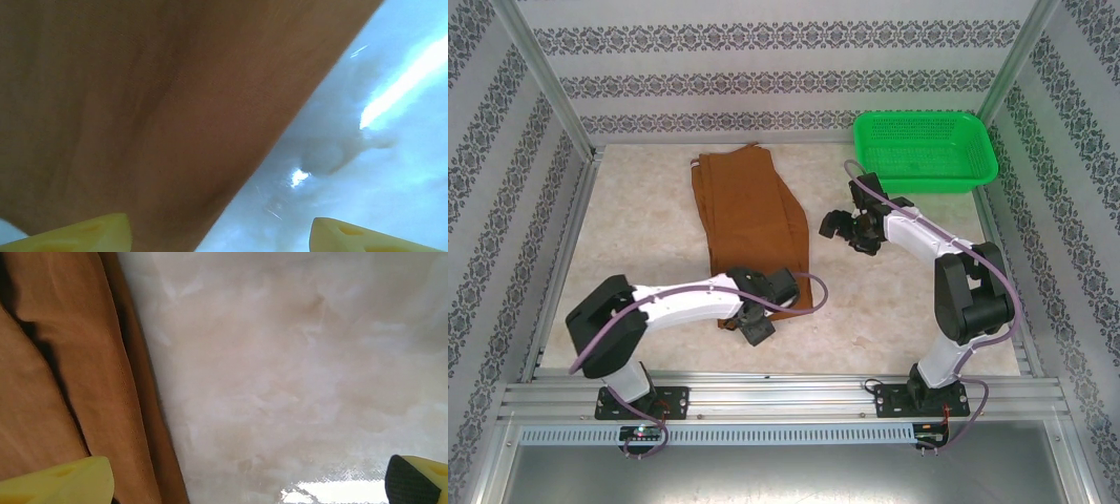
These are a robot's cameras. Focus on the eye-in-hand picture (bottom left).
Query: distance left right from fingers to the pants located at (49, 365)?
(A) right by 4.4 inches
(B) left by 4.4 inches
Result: (B) left by 4.4 inches
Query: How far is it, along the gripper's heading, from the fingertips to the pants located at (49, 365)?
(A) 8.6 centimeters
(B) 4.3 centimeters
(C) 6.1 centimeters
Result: (A) 8.6 centimeters
